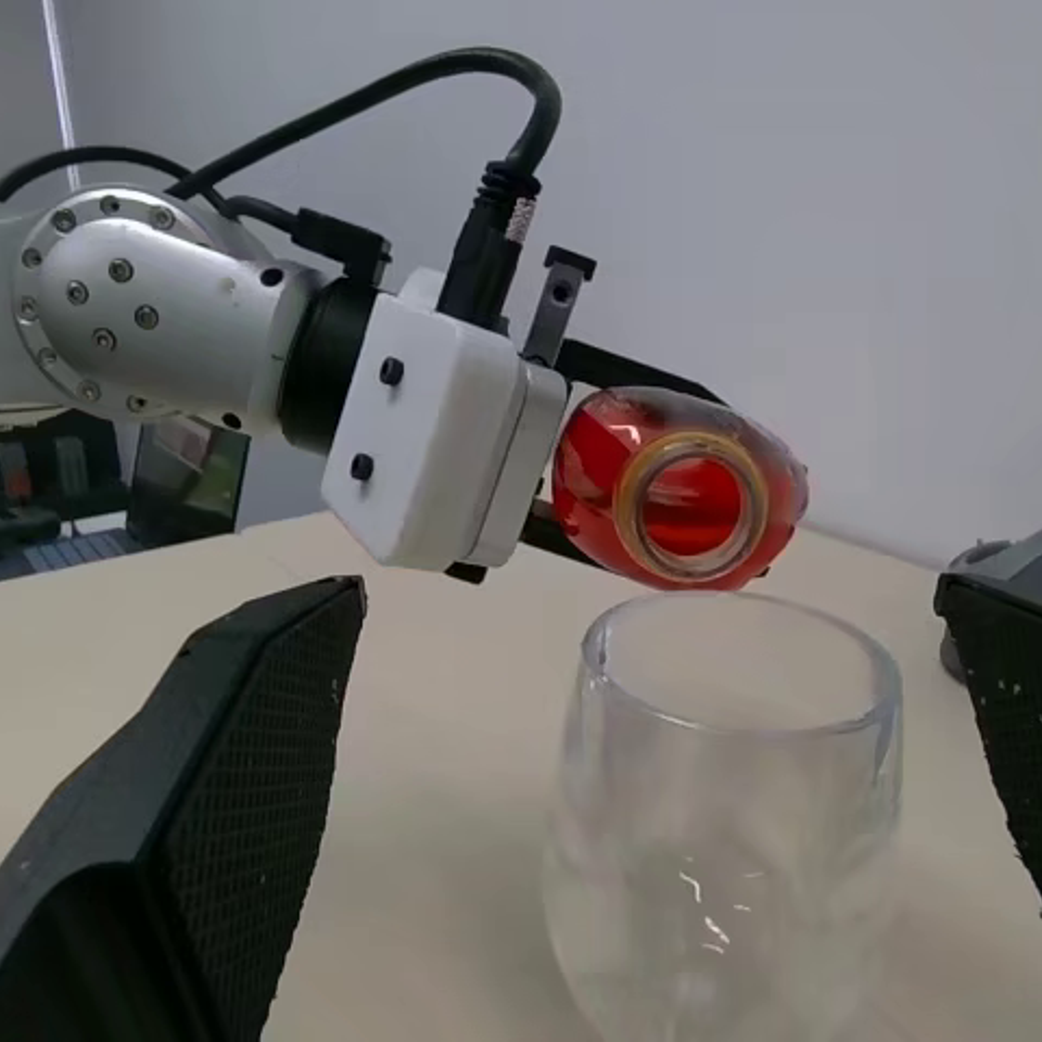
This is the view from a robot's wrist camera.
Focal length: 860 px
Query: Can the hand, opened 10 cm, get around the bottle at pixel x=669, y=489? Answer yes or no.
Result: yes
